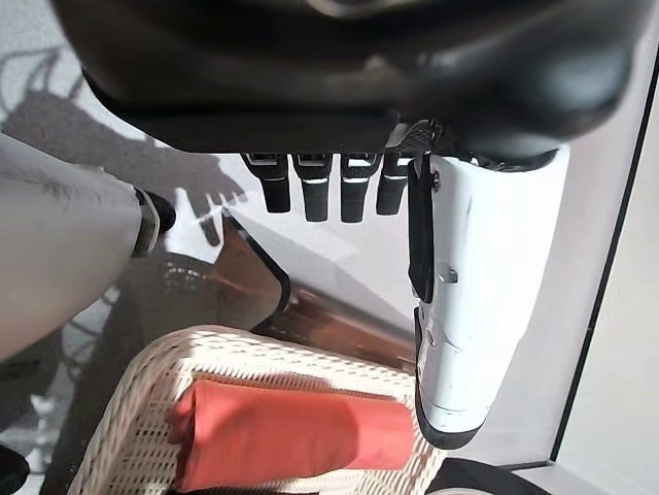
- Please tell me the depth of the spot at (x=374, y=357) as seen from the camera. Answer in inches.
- Depth: 13.4 in.
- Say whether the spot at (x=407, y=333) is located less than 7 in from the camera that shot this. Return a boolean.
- false
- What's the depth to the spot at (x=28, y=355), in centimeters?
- Roughly 42.9 cm.
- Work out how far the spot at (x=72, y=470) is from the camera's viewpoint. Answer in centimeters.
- Roughly 46.0 cm from the viewpoint.
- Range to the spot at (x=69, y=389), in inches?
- The camera is 18.0 in from the spot at (x=69, y=389).
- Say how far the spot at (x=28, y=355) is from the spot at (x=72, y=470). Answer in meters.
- My estimate is 0.178 m.
